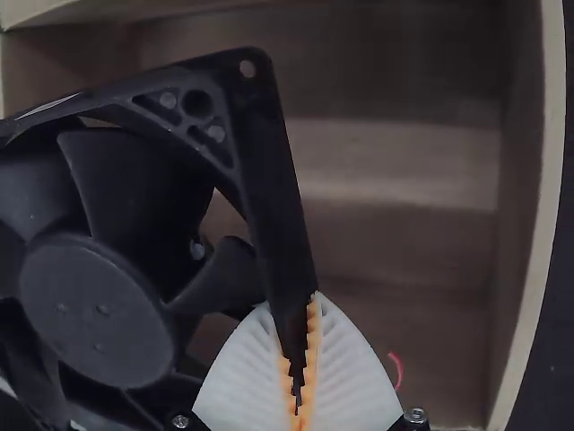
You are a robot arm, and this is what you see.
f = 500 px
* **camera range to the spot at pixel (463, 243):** 198 mm
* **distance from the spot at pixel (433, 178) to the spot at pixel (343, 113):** 45 mm
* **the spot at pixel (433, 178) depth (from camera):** 194 mm
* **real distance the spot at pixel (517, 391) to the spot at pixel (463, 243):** 96 mm
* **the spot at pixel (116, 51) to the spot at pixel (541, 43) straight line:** 178 mm
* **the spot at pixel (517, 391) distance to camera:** 110 mm
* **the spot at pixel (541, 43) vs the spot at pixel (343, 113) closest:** the spot at pixel (541, 43)
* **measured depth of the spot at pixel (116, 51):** 198 mm
